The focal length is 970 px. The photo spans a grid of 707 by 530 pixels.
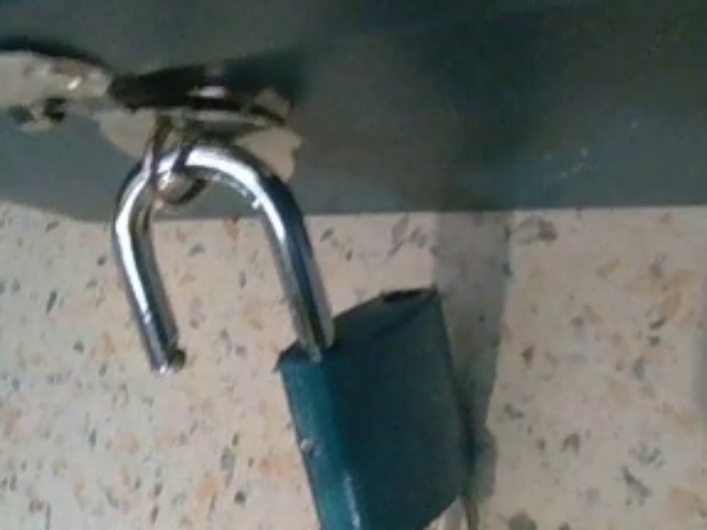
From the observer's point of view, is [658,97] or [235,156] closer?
[658,97]

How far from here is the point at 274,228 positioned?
9.8cm

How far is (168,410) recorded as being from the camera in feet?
0.517

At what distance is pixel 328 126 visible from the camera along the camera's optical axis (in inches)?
3.72

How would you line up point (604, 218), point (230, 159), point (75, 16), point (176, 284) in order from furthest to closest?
point (176, 284), point (604, 218), point (230, 159), point (75, 16)

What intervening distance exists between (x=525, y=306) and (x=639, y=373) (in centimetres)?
1.7

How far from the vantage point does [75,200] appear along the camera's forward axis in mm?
149

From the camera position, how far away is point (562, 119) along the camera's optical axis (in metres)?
0.083

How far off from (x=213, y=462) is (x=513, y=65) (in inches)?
3.79

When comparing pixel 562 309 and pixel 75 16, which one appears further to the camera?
pixel 562 309

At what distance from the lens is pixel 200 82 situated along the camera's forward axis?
0.282 ft

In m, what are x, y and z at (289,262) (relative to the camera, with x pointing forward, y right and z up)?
(0.099, -0.006, 0.000)

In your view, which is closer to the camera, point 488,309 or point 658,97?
point 658,97

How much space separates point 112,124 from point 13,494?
0.113 m

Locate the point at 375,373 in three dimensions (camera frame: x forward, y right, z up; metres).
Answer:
(0.105, 0.002, -0.012)

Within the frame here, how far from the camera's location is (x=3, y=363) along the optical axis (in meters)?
0.189

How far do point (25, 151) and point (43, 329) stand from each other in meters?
0.072

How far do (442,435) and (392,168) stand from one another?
0.102 feet

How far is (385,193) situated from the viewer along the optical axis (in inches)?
4.78

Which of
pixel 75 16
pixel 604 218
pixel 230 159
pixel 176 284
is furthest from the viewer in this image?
pixel 176 284

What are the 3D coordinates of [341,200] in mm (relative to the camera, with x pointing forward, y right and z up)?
(130, -1, 8)

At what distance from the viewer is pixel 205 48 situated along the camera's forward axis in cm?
7.1
